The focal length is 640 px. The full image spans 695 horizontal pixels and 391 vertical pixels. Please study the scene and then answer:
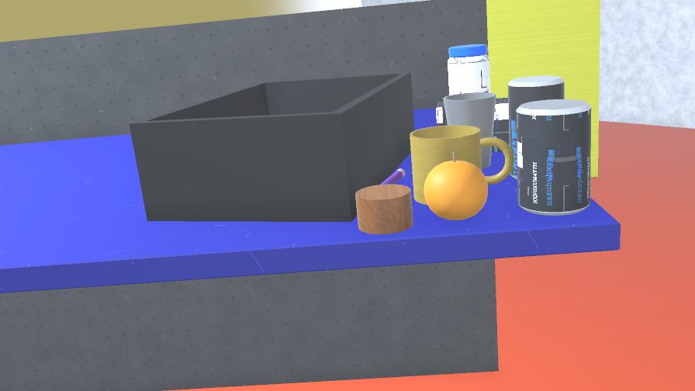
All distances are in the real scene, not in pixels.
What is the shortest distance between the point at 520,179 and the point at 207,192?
0.353 meters

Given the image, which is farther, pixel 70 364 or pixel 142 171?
pixel 70 364

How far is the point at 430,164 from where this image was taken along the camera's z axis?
2.376ft

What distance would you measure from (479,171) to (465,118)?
201 mm

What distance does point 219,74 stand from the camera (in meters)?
1.422

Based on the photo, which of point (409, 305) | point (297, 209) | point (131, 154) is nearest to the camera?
point (297, 209)

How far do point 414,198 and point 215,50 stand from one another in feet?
2.647

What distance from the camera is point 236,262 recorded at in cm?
65.9

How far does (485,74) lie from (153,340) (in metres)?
1.078

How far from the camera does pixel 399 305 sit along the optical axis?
155.8cm

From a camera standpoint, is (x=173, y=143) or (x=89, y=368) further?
(x=89, y=368)

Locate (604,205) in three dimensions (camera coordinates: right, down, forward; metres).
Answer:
(1.090, 0.041, 2.733)

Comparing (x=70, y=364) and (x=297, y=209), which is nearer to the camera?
(x=297, y=209)

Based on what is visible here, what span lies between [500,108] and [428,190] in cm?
33.4

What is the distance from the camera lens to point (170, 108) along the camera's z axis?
1448 mm

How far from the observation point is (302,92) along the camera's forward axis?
106.9cm

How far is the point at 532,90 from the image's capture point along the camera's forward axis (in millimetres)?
756

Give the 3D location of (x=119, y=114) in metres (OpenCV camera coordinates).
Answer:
(-0.517, -0.183, 1.457)

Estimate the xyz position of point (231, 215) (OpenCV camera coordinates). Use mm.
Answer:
(-135, 23, 748)

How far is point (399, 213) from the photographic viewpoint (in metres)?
0.656

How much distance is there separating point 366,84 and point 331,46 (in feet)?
1.293

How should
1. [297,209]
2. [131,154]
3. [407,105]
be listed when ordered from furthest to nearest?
1. [131,154]
2. [407,105]
3. [297,209]

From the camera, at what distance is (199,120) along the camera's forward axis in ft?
2.376
